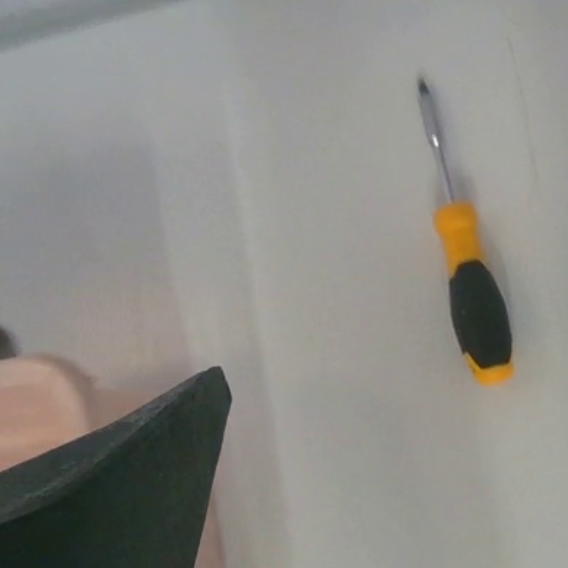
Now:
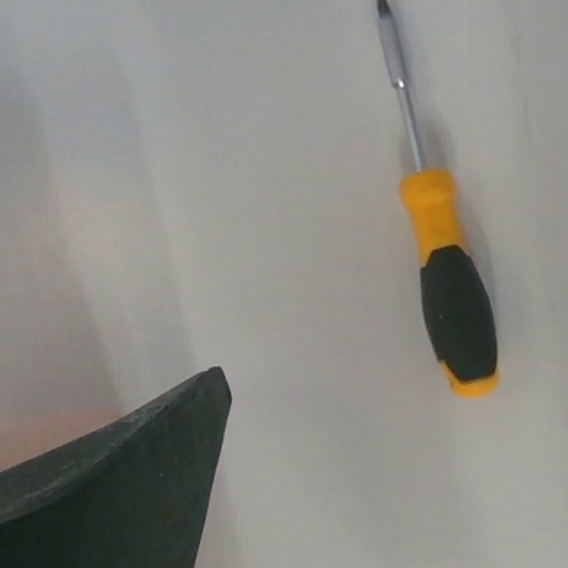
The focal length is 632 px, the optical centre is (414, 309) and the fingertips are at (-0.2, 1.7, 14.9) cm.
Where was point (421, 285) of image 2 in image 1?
[449, 292]
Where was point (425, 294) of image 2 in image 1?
[453, 299]
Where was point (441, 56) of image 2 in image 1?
[468, 121]
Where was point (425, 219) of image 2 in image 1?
[453, 240]
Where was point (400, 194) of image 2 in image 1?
[433, 222]
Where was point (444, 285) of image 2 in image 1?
[468, 292]
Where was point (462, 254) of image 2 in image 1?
[482, 267]
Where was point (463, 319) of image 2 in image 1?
[483, 314]
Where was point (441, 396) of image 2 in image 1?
[465, 383]
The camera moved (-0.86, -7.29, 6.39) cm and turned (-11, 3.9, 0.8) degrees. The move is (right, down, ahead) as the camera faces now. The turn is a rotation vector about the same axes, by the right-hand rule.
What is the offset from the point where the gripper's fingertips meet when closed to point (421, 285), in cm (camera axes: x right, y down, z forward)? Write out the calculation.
Match in image 1: (449, 292)
Lens distortion: small
With the camera's turn undone = (449, 292) rotated by (11, -3.9, -0.8) degrees = (405, 168)
Parallax in y = 168 - 285 = -117 px
Pixels from centre = 168 - 309 = -141 px
Depth = (focal length * move down - pixels from centre * move ahead) / parallax = (632 * (-7.29) - (-141) * 6.39) / (-117) = (-4607.28 - (-900.99)) / (-117) = -3706.29 / (-117) = 31.7 cm
Right of the camera = (x - centre x) * depth / focal length = (421 - 414) * 31.7 / 632 = 0.4 cm
Down from the camera = (y - centre y) * depth / focal length = (285 - 309) * 31.7 / 632 = -1.2 cm
From the fingertips = (right, down, depth) - fingertips = (0.4, -1.2, 31.7) - (-0.2, 1.7, 14.9) = (0.6, -2.9, 16.8) cm
Between the fingers? no
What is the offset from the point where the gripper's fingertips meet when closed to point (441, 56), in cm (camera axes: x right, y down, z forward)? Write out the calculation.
Match in image 1: (468, 121)
Lens distortion: small
With the camera's turn undone = (468, 121) rotated by (11, -3.9, -0.8) degrees = (424, -21)
Parallax in y = -21 - 56 = -77 px
Pixels from centre = -21 - 309 = -330 px
Depth = (focal length * move down - pixels from centre * move ahead) / parallax = (632 * (-7.29) - (-330) * 6.39) / (-77) = (-4607.28 - (-2108.7)) / (-77) = -2498.58 / (-77) = 32.4 cm
Right of the camera = (x - centre x) * depth / focal length = (441 - 414) * 32.4 / 632 = 1.4 cm
Down from the camera = (y - centre y) * depth / focal length = (56 - 309) * 32.4 / 632 = -13.0 cm
From the fingertips = (right, down, depth) - fingertips = (1.4, -13.0, 32.4) - (-0.2, 1.7, 14.9) = (1.6, -14.7, 17.5) cm
Between the fingers? no
